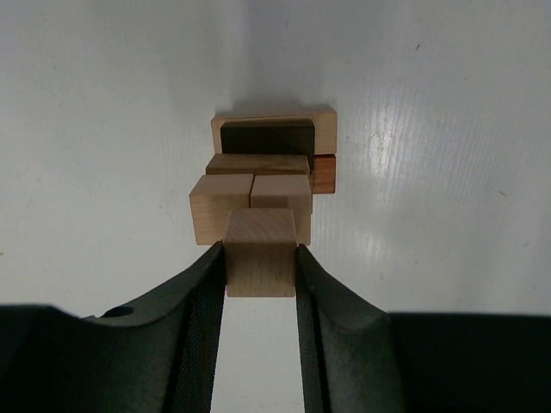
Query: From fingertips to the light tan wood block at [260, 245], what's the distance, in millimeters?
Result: 16 mm.
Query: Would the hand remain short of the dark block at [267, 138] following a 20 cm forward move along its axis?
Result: No.
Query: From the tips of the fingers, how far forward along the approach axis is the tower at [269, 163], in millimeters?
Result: 63 mm.
